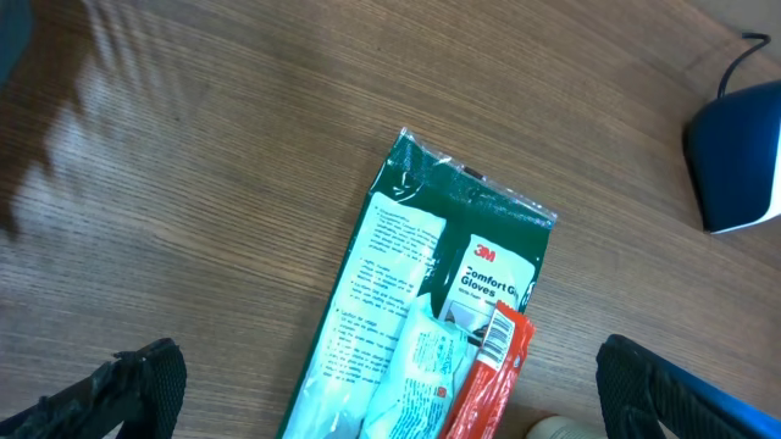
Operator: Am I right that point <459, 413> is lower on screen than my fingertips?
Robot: Yes.
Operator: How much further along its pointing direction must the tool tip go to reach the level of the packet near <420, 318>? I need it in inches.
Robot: That'd be 4.5 in.
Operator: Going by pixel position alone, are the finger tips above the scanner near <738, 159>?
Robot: No.
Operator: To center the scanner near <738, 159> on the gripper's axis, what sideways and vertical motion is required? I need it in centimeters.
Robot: Move the gripper 29.2 cm to the right and 2.6 cm down.
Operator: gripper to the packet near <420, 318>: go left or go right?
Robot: Right for the packet near <420, 318>.
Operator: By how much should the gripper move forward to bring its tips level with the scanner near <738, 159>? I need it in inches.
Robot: About 9.8 in.
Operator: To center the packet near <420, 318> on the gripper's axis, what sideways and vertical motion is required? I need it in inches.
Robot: Aligning the claw with the packet near <420, 318> in the end effector's frame takes 0.7 in to the right and 3.2 in down.
